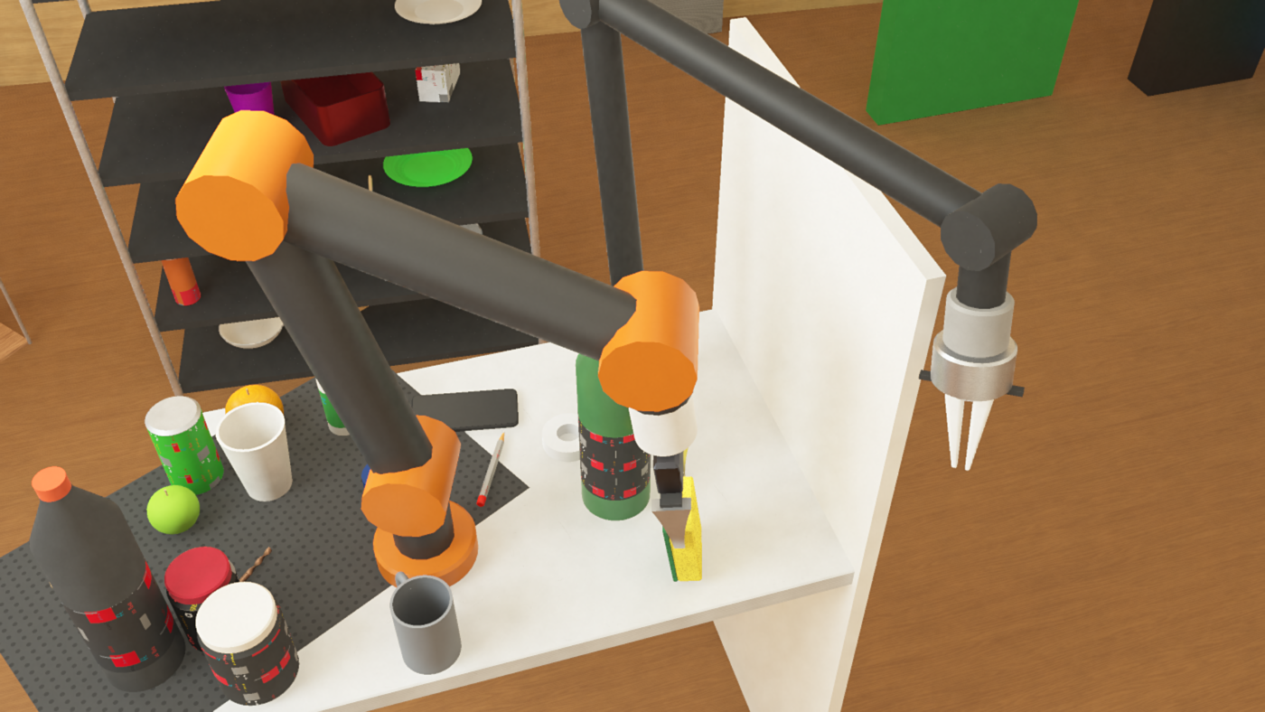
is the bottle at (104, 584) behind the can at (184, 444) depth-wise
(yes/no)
no
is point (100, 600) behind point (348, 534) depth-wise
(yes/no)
no
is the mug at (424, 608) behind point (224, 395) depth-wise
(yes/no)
no
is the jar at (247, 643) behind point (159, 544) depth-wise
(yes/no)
no
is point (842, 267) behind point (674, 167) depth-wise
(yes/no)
no
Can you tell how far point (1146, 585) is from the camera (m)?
2.22 m
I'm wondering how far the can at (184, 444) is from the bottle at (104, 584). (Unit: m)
0.29 m
